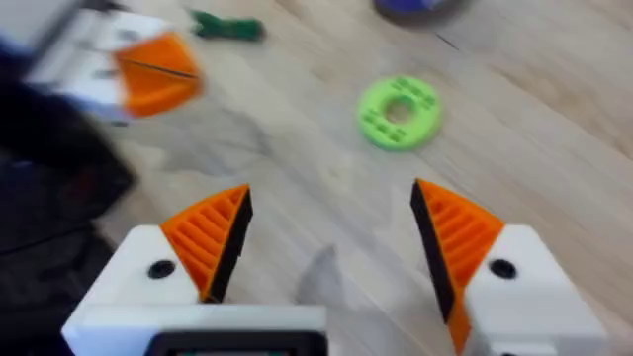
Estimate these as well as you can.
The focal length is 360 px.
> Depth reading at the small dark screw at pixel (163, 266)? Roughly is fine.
15 cm
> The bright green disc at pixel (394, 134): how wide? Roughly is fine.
9 cm
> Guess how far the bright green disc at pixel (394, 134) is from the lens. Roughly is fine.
40 cm
